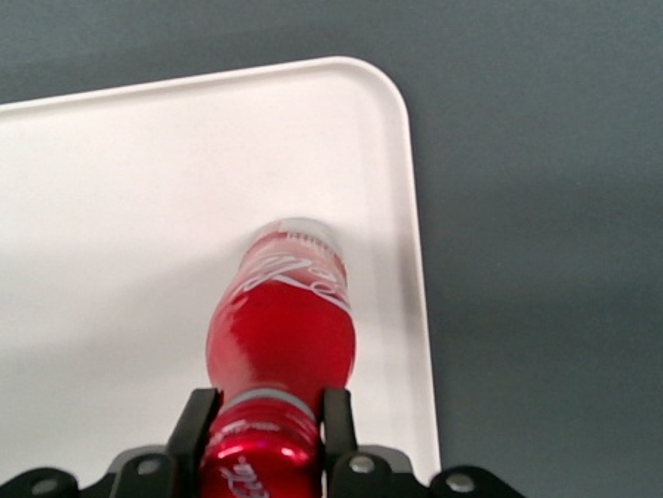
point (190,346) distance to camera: 31.5 centimetres.
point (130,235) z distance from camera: 29.8 centimetres.
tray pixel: (43,255)
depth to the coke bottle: 17.8 centimetres.
